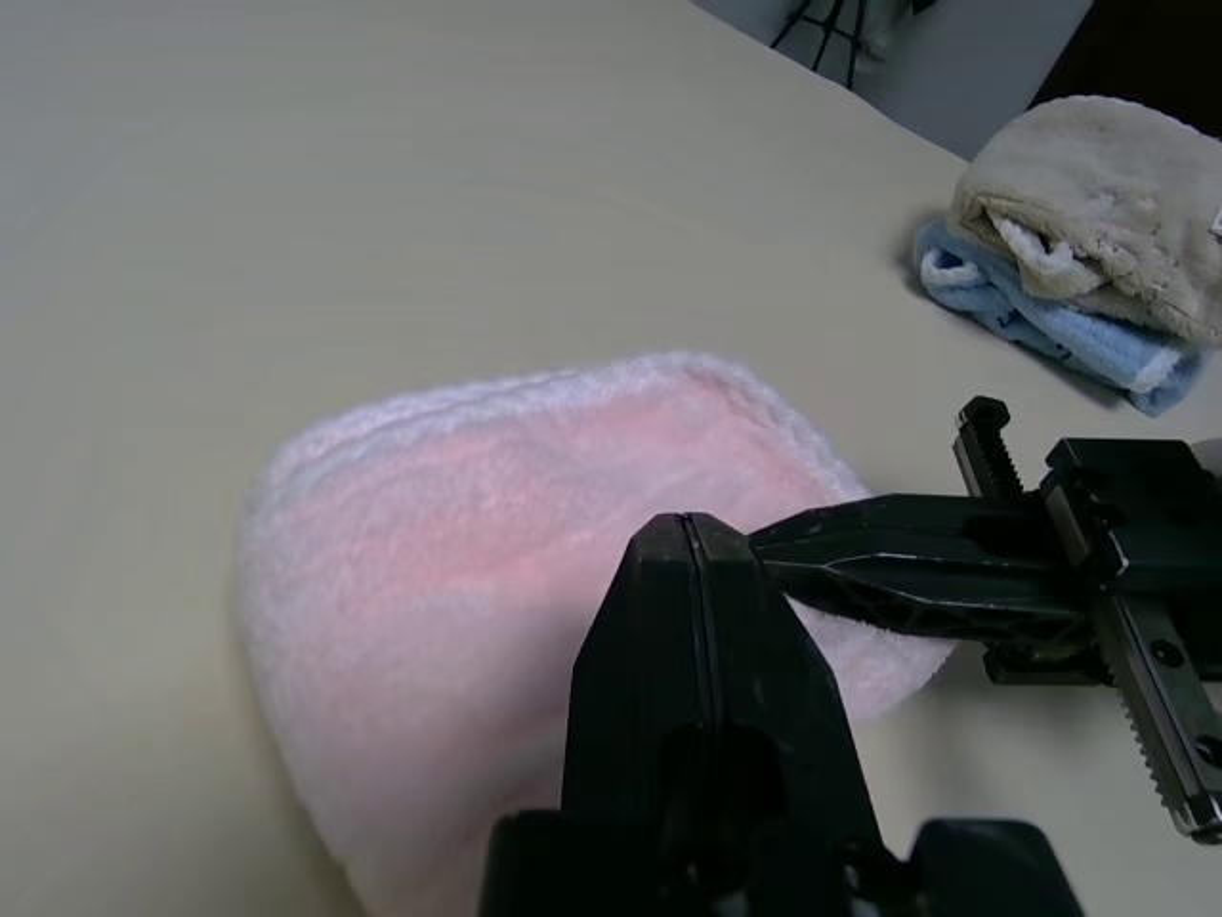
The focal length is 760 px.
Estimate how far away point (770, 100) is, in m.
0.603
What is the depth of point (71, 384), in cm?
23.6
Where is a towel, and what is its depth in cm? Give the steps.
Position in the image: (1148, 363)
Opposite edges: (914, 251), (1189, 389)
Span in pixels = sqrt((1189 - 914)**2 + (389 - 251)**2) = 308 px
Real span ~ 15.5 cm
Depth = focal length * real span / span in pixels = 760 * 15.5 / 308 = 38.2 cm
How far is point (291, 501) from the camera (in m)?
0.163
